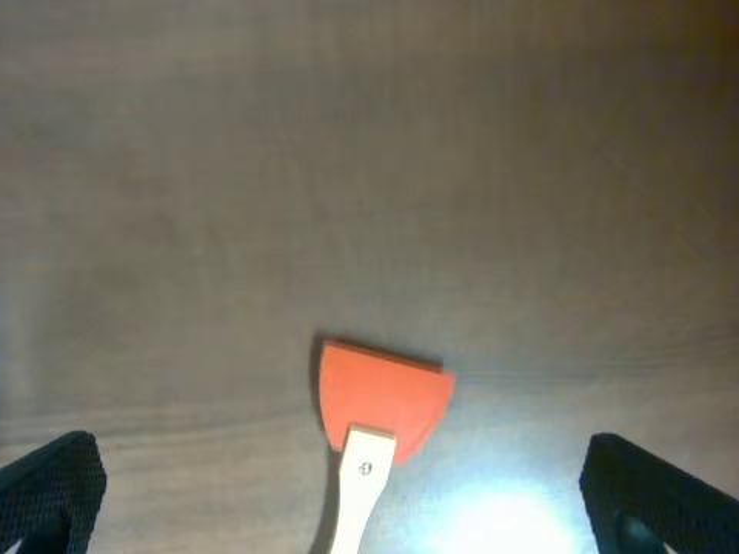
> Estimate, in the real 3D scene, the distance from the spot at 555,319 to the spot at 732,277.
15.7cm.
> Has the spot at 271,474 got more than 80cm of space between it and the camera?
Nope.
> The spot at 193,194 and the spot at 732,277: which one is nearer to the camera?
The spot at 193,194.
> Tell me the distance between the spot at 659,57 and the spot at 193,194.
39.5cm.
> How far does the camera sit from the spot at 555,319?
39.5cm.
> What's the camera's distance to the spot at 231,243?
36.1cm.
